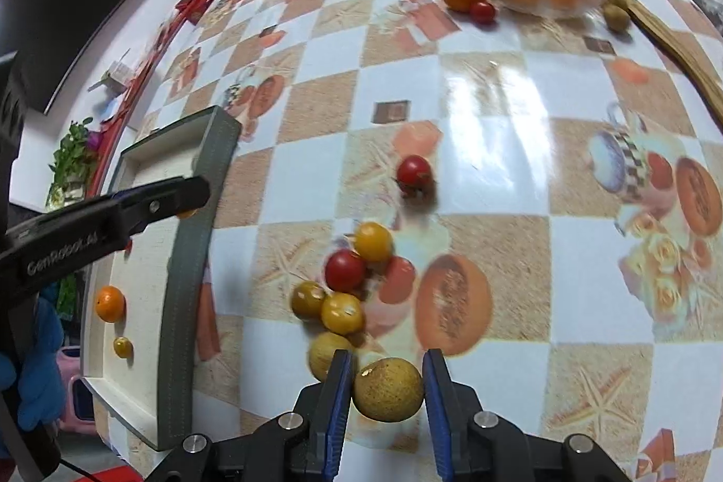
Would the red tomato located at (346, 268) make it through a 0.01 meters-wide passage? Return a boolean. -> False
How distant is the tan round fruit located at (389, 385) from the red tomato located at (346, 268)? -> About 0.081 meters apart.
Say which is more distant from the camera: the tan round fruit located at (389, 385) or the red tomato located at (346, 268). -> The red tomato is farther.
